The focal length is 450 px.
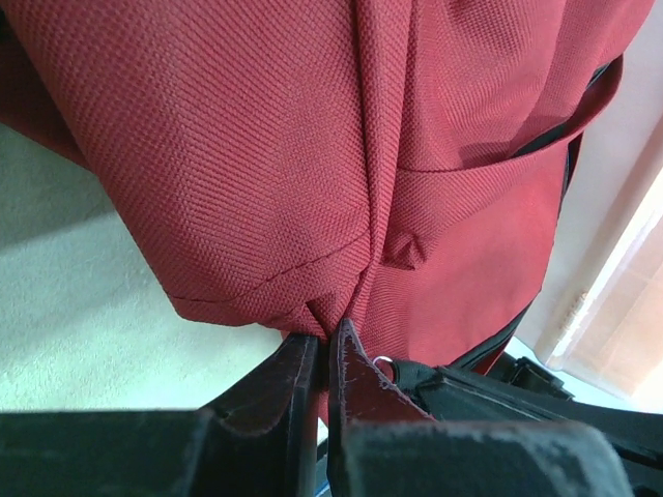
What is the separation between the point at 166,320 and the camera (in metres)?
0.19

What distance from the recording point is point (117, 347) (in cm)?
17.5

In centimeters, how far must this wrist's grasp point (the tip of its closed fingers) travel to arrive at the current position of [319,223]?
4.3

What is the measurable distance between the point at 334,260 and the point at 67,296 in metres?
0.09

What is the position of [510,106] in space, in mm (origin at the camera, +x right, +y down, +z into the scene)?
(60, -48, 147)

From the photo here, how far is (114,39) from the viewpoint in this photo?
0.248 feet

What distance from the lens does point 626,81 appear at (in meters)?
0.32

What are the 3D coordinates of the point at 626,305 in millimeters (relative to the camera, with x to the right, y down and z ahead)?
(266, 52, 388)

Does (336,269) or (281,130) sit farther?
(336,269)

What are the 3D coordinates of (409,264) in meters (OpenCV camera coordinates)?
(0.029, 0.006, 0.164)

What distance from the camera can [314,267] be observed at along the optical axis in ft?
0.41

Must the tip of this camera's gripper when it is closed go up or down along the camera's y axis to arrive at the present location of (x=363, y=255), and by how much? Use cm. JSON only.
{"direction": "up", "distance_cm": 2.3}

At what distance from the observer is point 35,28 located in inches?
2.90

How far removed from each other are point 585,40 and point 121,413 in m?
0.19

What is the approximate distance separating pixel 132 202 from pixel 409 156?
7.8cm

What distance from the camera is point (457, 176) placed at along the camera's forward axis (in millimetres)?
144

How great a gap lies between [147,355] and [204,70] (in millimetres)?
140

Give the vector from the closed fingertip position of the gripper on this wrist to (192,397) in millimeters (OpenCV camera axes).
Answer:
(-69, 50, 78)

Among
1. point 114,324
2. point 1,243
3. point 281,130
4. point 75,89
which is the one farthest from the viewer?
point 114,324

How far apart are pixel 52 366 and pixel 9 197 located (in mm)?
66

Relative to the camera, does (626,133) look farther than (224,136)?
Yes

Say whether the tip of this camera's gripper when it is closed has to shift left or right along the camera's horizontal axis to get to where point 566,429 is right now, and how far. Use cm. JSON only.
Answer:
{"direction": "right", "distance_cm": 1.8}

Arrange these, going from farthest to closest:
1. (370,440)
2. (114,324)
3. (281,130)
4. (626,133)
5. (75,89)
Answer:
(626,133) > (114,324) > (281,130) > (75,89) > (370,440)

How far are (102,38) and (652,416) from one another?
0.21 metres

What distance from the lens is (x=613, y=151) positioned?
34.4cm

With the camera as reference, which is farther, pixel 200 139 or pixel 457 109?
pixel 457 109

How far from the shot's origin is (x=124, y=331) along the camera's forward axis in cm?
17.3
